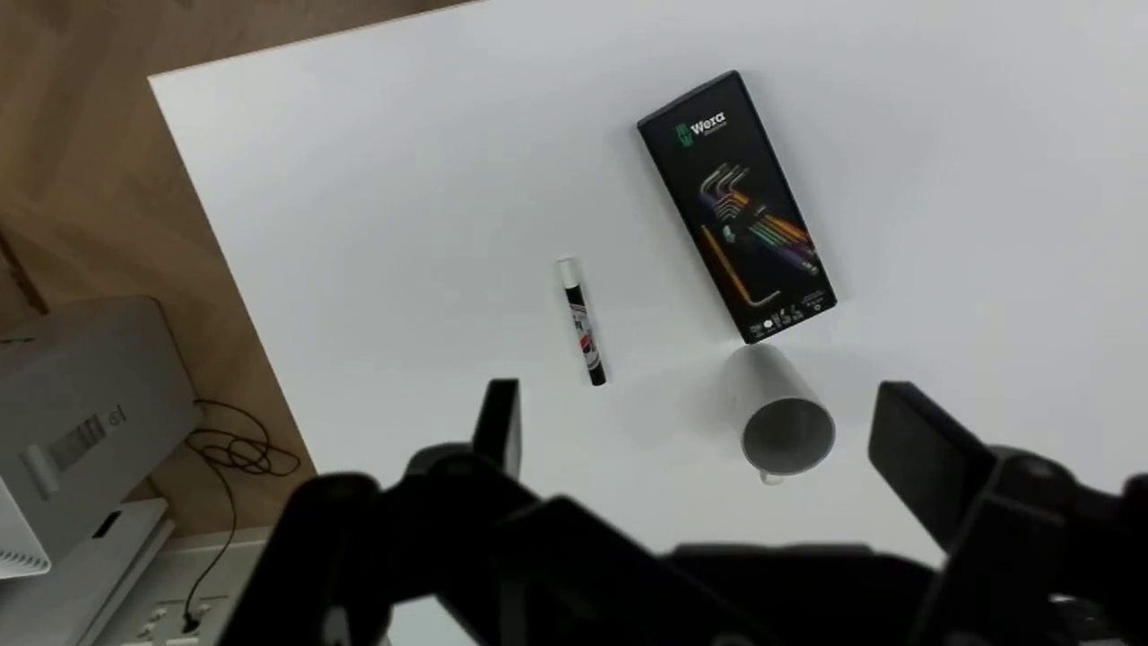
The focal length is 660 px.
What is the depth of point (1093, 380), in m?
0.709
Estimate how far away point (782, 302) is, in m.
0.646
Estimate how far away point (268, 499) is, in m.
1.699
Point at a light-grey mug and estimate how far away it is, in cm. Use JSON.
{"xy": [773, 394], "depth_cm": 58.0}
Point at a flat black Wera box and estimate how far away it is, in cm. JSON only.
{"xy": [738, 208], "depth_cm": 61.0}
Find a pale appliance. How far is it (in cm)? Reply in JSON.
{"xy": [90, 394], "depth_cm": 129.1}
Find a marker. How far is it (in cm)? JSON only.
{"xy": [583, 323], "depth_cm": 69.5}
